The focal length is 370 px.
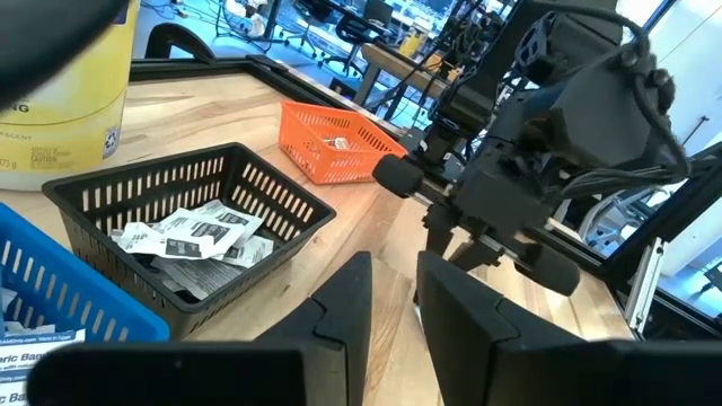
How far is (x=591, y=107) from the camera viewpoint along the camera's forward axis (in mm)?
204

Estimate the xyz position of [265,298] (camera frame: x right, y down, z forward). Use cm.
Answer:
(-7.5, 7.0, 28.0)

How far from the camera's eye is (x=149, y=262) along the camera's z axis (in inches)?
9.15

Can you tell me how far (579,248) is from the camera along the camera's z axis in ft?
2.11

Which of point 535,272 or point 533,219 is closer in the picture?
point 533,219

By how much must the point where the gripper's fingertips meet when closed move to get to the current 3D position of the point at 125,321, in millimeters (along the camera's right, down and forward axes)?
(-116, 32, 52)

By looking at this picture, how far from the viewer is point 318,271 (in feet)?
1.07

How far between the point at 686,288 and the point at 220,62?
4499mm

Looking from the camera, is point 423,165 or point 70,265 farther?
point 423,165

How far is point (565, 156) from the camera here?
0.694ft

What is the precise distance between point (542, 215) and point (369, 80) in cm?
184.5

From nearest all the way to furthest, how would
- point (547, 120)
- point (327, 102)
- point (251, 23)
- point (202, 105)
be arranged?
point (547, 120)
point (202, 105)
point (327, 102)
point (251, 23)

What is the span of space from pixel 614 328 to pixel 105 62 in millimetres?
633

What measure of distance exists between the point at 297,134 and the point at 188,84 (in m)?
0.21

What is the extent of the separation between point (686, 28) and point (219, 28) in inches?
167.30

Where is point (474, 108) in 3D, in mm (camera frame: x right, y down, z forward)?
(168, -148, 553)

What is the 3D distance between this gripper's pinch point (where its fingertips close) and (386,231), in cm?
32.5

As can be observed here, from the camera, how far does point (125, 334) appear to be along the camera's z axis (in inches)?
6.43

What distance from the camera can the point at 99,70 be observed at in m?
0.24

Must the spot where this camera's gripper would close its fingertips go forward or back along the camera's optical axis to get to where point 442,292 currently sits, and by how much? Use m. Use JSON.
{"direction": "back", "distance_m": 0.028}

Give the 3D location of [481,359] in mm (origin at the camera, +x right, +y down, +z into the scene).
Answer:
(21, 27, 63)

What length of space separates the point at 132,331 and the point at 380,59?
6.194ft

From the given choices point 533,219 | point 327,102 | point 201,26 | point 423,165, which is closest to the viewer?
point 533,219

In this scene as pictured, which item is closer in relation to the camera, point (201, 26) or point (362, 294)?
point (362, 294)

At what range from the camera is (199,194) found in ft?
1.01

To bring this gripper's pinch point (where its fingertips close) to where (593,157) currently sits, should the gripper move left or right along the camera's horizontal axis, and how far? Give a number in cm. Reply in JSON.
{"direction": "right", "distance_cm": 11.8}

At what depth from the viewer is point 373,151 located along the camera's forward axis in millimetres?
470
